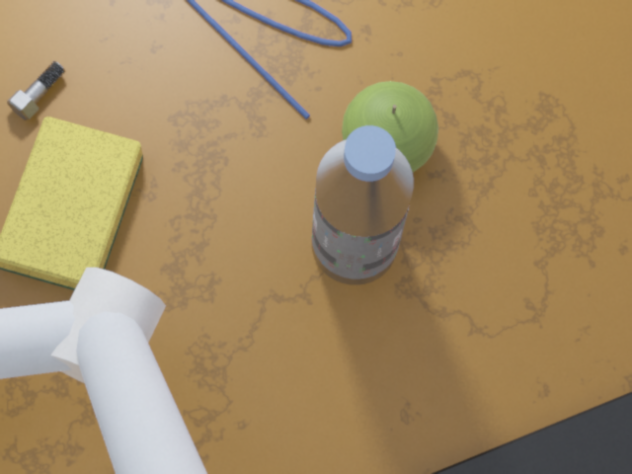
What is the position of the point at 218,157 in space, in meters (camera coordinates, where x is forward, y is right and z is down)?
(1.056, -0.069, -0.056)

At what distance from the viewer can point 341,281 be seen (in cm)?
102.7

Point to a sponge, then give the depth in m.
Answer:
(68,202), 1.015 m

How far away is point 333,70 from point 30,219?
0.243 metres

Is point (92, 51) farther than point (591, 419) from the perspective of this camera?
Yes

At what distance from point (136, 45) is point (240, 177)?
0.127m

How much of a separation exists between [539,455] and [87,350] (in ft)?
1.035

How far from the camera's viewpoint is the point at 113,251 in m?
1.032

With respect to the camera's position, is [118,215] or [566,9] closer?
[118,215]

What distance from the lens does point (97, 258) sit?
3.292ft

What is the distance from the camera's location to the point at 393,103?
1.006m

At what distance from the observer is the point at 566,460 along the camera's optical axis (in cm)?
98.2

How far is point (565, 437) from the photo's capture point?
987 millimetres

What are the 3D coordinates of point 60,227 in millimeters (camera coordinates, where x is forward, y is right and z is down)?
(1010, -173, -6)

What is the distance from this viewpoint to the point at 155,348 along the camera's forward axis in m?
1.011

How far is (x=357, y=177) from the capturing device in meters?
0.876

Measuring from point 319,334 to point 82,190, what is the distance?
0.623 feet

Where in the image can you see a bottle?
(360, 206)

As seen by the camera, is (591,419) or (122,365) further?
(591,419)
